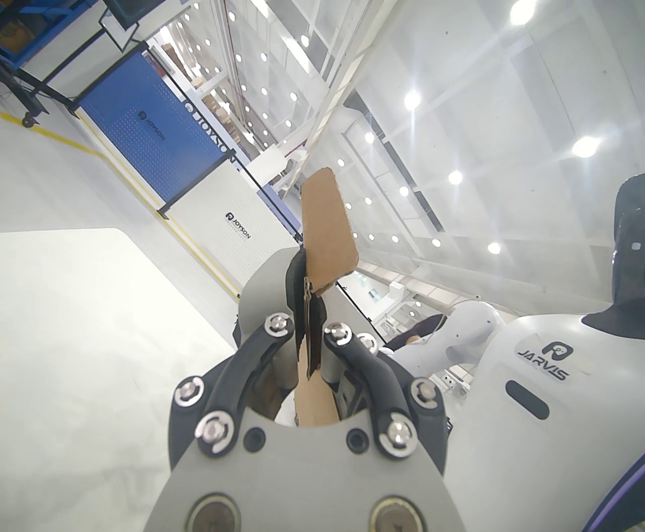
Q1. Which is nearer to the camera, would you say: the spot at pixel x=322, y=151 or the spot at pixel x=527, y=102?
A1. When the spot at pixel x=322, y=151 and the spot at pixel x=527, y=102 are compared by distance to the camera, the closer is the spot at pixel x=527, y=102.

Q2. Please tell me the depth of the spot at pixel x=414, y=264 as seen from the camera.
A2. Seen from the camera, the spot at pixel x=414, y=264 lies at a depth of 7.38 metres.

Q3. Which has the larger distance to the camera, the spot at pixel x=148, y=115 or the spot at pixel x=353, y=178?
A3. Between the spot at pixel x=148, y=115 and the spot at pixel x=353, y=178, the one lying at greater depth is the spot at pixel x=353, y=178.

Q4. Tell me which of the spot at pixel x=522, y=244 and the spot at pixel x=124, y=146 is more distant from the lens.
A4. Of the pair the spot at pixel x=522, y=244 and the spot at pixel x=124, y=146, the one farther out is the spot at pixel x=522, y=244.

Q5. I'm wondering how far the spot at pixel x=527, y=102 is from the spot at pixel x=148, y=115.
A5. The spot at pixel x=527, y=102 lies at a distance from the spot at pixel x=148, y=115 of about 4.69 metres.

